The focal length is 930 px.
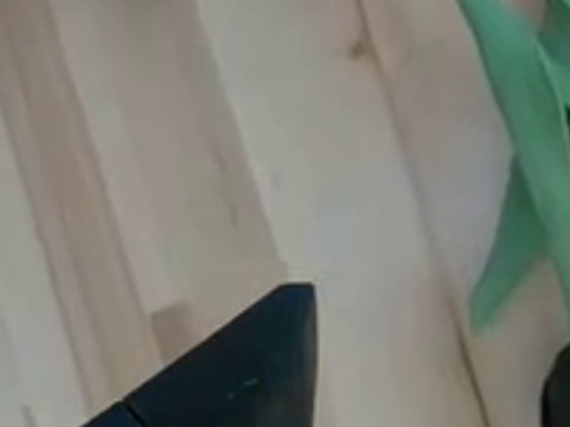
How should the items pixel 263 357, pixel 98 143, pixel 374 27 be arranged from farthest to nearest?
pixel 98 143
pixel 374 27
pixel 263 357

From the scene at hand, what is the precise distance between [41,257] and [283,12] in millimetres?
102

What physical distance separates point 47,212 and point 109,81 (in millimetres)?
43

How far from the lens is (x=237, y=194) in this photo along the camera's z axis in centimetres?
26.9

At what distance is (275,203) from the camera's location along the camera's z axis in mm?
265

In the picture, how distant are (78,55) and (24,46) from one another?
0.061ft

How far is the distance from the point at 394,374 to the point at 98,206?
0.101m

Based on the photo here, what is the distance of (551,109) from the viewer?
0.219 metres

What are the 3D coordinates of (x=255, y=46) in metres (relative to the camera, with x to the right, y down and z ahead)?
(-0.008, -0.048, 0.269)

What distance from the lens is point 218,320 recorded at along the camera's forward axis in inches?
10.62

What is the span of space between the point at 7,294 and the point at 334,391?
10.5 centimetres

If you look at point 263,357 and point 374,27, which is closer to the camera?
point 263,357

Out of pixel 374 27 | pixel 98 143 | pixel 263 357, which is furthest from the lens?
pixel 98 143

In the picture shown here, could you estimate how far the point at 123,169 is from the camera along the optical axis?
0.923 ft

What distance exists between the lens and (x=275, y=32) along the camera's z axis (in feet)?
0.877

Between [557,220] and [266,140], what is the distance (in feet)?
0.292

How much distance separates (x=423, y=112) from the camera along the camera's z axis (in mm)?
252

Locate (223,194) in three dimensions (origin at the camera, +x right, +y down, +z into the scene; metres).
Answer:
(-0.017, -0.006, 0.271)

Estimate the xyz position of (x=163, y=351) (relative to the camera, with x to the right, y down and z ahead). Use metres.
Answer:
(-0.033, 0.039, 0.275)

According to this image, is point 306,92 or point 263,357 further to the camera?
point 306,92

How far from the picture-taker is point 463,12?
23.5cm

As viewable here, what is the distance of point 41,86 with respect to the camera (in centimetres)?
29.1
